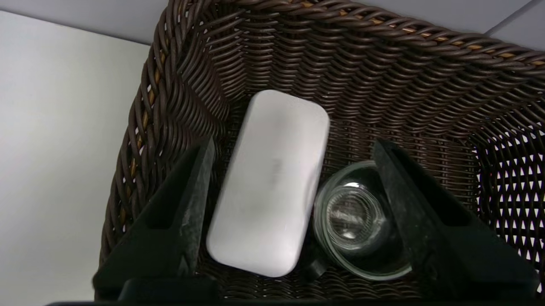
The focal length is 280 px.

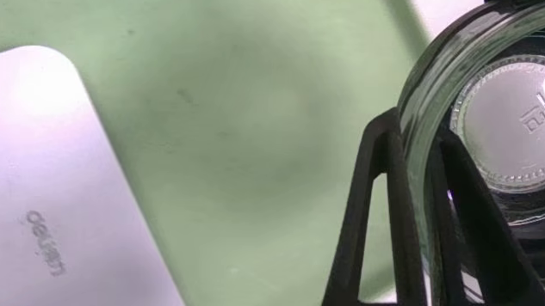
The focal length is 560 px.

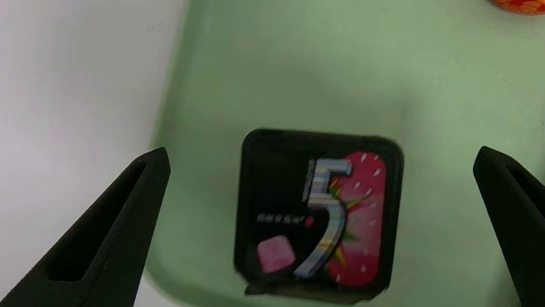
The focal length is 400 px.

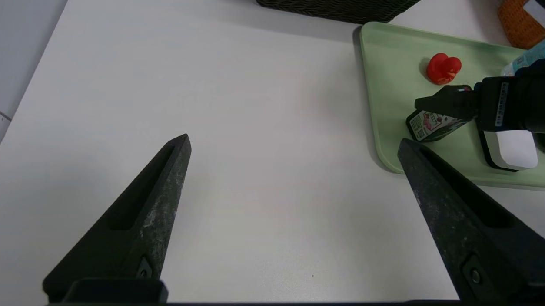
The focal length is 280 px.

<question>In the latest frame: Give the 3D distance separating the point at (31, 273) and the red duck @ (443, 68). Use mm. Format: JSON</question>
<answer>{"result_mm": 557}</answer>
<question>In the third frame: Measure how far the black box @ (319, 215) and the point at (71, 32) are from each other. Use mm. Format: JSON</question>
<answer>{"result_mm": 165}</answer>
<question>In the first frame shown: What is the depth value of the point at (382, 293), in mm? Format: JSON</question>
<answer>{"result_mm": 203}</answer>
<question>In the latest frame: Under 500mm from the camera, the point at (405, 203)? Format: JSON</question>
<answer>{"result": true}</answer>
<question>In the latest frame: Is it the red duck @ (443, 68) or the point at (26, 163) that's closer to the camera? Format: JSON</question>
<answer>{"result": "point at (26, 163)"}</answer>
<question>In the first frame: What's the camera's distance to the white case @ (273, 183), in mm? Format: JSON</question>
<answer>{"result_mm": 198}</answer>
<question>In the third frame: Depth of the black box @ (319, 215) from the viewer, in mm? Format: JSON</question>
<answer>{"result_mm": 100}</answer>
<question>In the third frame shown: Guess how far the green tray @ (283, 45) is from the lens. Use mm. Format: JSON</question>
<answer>{"result_mm": 180}</answer>
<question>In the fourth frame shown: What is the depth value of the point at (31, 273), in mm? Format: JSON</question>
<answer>{"result_mm": 247}</answer>
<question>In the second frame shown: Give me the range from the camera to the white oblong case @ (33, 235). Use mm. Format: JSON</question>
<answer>{"result_mm": 195}</answer>
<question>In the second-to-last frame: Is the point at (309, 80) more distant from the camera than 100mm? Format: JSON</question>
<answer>{"result": true}</answer>
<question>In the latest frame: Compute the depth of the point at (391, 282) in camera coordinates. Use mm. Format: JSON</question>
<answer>{"result_mm": 303}</answer>
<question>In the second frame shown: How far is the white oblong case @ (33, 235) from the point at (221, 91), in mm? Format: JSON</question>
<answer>{"result_mm": 90}</answer>
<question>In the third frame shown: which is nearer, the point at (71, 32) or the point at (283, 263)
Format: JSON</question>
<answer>{"result": "point at (283, 263)"}</answer>
